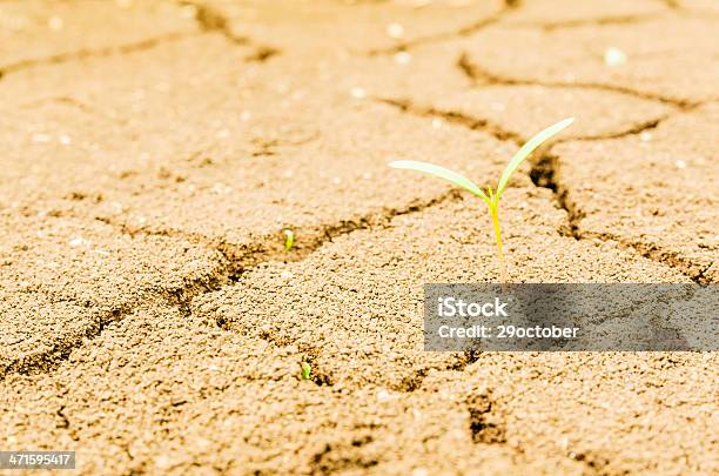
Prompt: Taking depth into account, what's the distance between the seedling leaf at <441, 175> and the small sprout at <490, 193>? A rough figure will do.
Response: 20 mm

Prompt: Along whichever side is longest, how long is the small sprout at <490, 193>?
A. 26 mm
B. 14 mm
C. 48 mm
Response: C

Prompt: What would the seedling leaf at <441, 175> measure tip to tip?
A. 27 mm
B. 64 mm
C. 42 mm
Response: A

